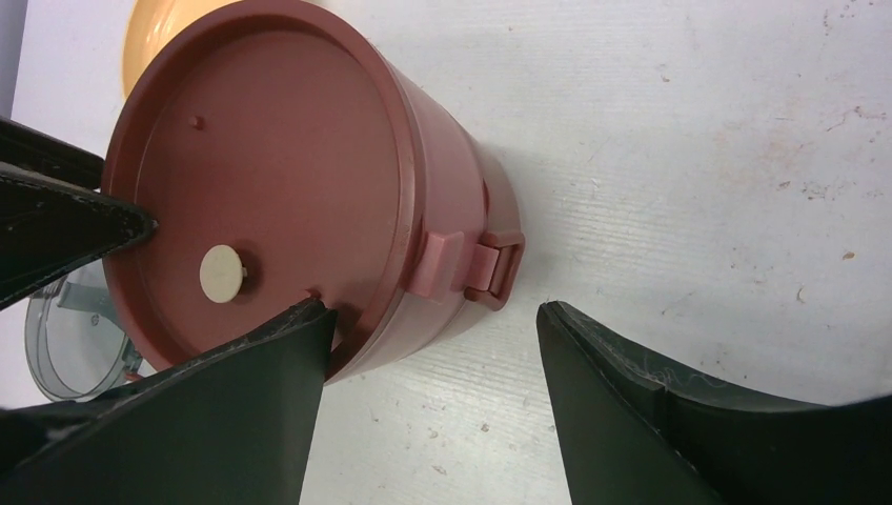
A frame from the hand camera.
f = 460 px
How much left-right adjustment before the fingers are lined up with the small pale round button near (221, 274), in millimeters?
76 mm left.

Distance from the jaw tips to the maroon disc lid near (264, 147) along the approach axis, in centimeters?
Roughly 6 cm.

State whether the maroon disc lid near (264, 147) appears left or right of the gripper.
Left.

